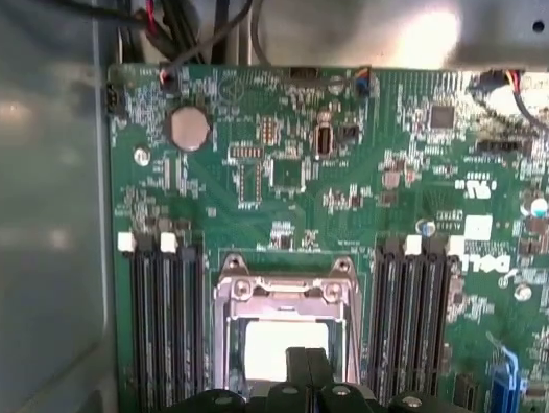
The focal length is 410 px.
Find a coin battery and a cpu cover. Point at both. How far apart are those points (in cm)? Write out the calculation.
Coin battery: pixel (188, 128), depth ~ 19.5 cm
Cpu cover: pixel (281, 295), depth ~ 20.6 cm
Difference in the image plane ~ 9.2 cm
Depth difference = 20.6 - 19.5 = 1.1 cm
Distance = sqrt(difference in the image plane**2 + depth difference**2) = sqrt(9.2**2 + 1.1**2) = 9.3 cm
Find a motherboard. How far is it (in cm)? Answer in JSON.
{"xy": [416, 177], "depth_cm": 20.0}
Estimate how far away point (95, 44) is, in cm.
18.7
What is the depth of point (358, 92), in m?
0.194
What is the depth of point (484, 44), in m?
0.202
